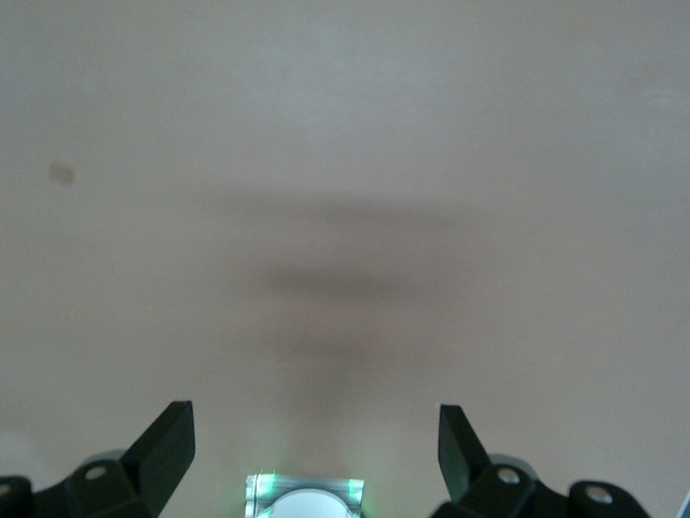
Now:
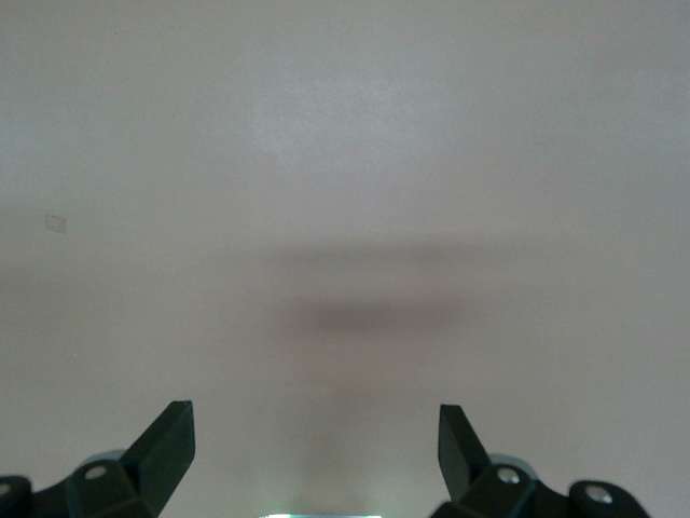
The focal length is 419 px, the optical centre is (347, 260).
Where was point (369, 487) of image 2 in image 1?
[354, 454]
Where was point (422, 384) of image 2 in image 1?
[417, 364]
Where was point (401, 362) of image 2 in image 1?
[400, 342]
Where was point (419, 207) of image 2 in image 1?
[438, 197]
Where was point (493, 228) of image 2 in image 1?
[504, 225]
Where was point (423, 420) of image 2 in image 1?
[413, 397]
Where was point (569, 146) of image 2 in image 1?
[586, 155]
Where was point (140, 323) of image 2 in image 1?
[144, 283]
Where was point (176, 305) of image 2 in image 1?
[183, 269]
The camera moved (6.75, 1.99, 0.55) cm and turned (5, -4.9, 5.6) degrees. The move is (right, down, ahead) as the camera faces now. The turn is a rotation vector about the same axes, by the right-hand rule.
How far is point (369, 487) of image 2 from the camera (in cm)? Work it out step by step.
Match in image 1: (354, 454)
Lens distortion: small
With the camera's turn undone = (354, 454) rotated by (-5, 4.9, -5.6) degrees = (413, 498)
Disparity in x = 413 − 369 = 44 px
Pixels from centre = 413 − 347 = 66 px
Depth = (focal length × move right − pixels from centre × move ahead) ÷ disparity = (419 × 6.75 − 66 × 0.55) ÷ 44 = (2828.25 − 36.3) ÷ 44 = 2791.95 ÷ 44 = 63.5 cm
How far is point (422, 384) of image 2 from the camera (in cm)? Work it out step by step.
Match in image 1: (417, 364)
Lens distortion: small
With the camera's turn undone = (417, 364) rotated by (-5, 4.9, -5.6) degrees = (469, 397)
Disparity in x = 469 − 422 = 47 px
Pixels from centre = 469 − 347 = 122 px
Depth = (focal length × move right − pixels from centre × move ahead) ÷ disparity = (419 × 6.75 − 122 × 0.55) ÷ 47 = (2828.25 − 67.1) ÷ 47 = 2761.15 ÷ 47 = 58.7 cm
